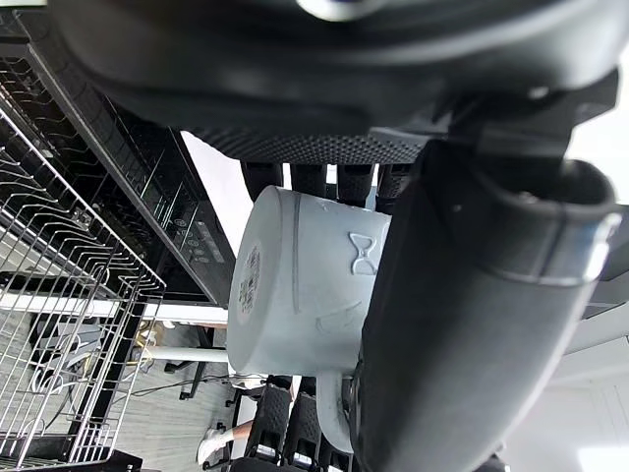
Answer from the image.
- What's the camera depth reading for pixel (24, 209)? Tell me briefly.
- About 38.5 cm from the camera.
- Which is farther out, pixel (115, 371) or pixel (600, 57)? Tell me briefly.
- Pixel (115, 371), by depth.
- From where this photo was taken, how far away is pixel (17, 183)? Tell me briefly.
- Maybe 34.8 cm.
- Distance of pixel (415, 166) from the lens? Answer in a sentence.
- Pixel (415, 166) sits about 5.2 cm away.
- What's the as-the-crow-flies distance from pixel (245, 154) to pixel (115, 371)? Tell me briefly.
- ~66.4 cm
